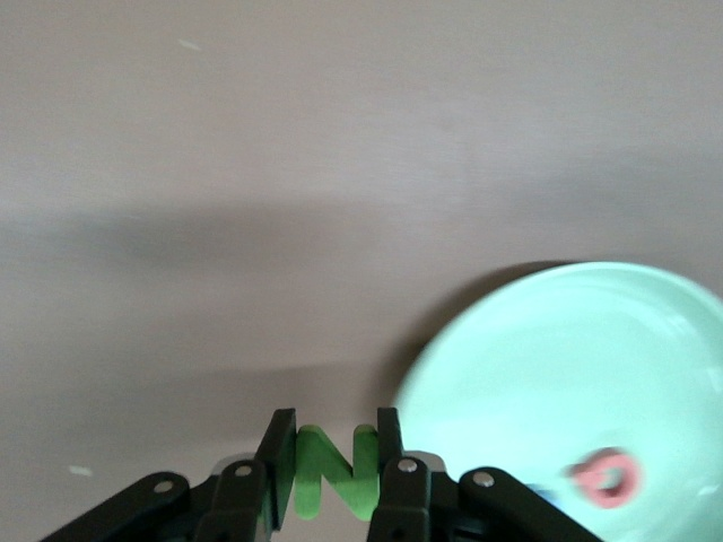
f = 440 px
Give the depth of the mint plate seen at (566, 372) relative to the camera. Measure in m. 0.223m.
